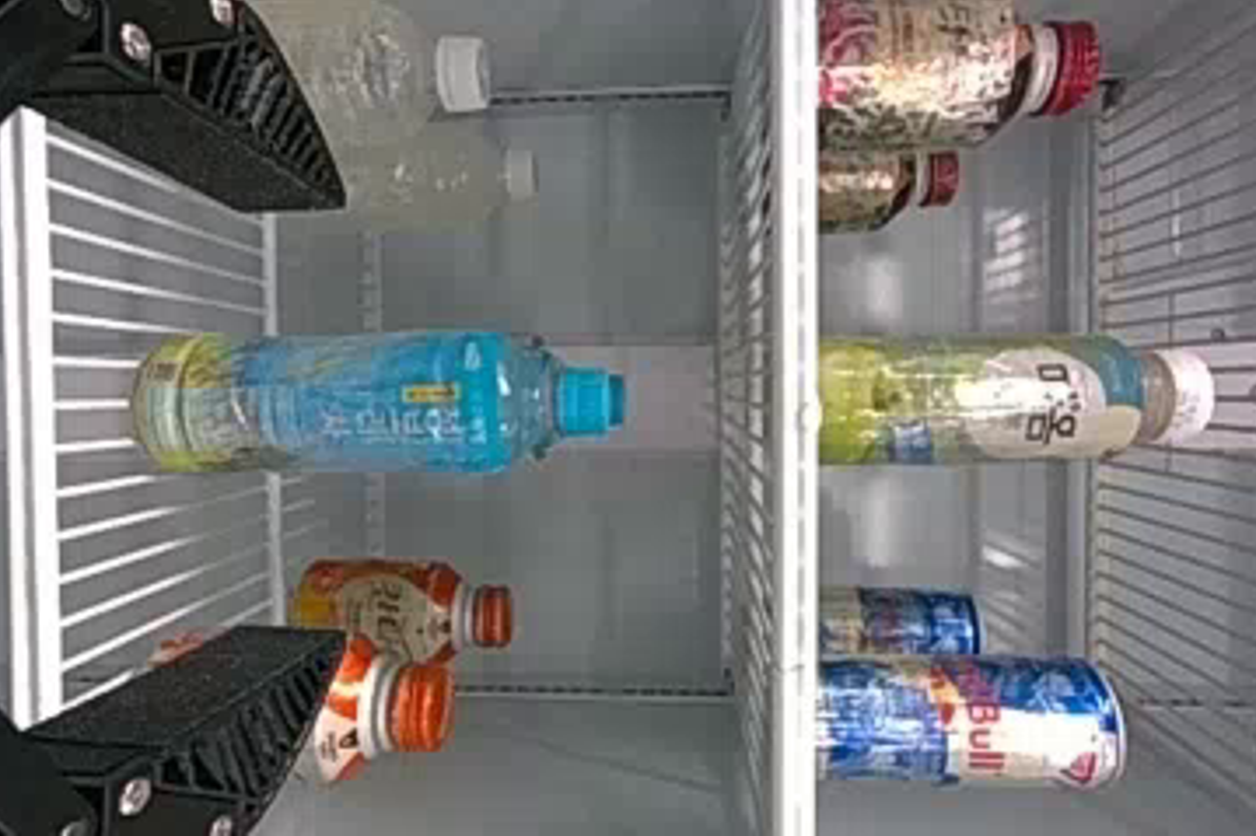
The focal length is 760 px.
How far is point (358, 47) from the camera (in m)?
0.31
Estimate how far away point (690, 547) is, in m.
0.62
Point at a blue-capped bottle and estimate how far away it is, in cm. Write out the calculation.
Pixel: (411, 400)
Edges: (379, 337), (379, 470)
Size in pixels = 470 - 337 = 133 px
True size ~ 5.9 cm
Distance = focal length * true size / size in pixels = 760 * 5.9 / 133 = 33.7 cm
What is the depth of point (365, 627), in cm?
45.3
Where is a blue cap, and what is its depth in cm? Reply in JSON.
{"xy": [586, 386], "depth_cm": 33.5}
